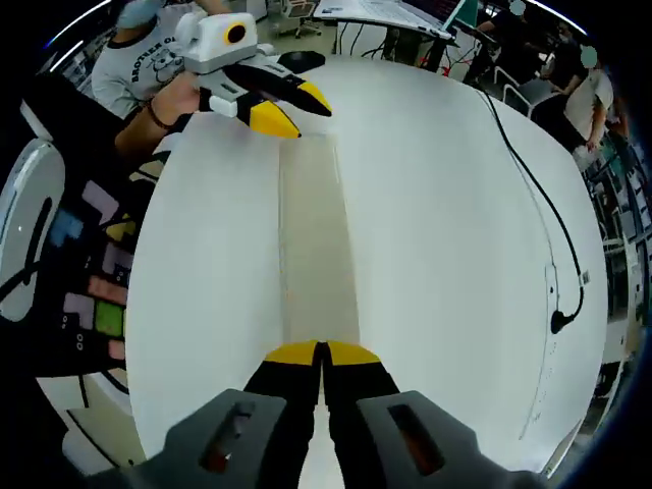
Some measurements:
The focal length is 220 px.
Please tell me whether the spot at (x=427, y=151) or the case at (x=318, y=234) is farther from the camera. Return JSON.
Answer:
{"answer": "spot at (x=427, y=151)"}
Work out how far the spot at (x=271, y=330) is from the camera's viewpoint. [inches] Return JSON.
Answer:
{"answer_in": 6.7}
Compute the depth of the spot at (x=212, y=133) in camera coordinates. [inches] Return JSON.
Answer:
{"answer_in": 9.5}
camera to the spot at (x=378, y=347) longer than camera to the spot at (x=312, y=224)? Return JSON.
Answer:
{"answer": false}
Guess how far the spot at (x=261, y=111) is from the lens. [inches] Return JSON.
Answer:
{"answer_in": 6.1}
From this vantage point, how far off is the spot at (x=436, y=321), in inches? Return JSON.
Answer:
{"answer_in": 6.8}
